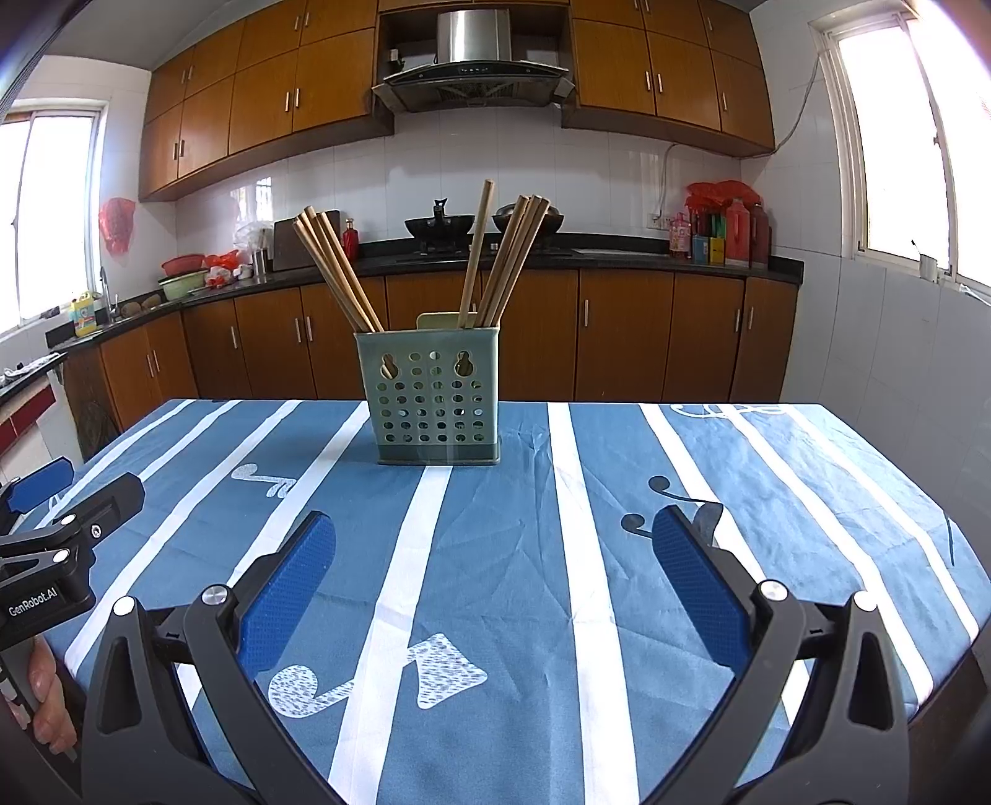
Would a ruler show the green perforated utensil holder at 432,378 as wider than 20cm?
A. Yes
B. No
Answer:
B.
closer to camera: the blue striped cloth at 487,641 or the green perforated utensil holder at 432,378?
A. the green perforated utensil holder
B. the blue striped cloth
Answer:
B.
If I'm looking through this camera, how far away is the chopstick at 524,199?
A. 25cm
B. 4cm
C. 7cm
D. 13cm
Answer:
A.
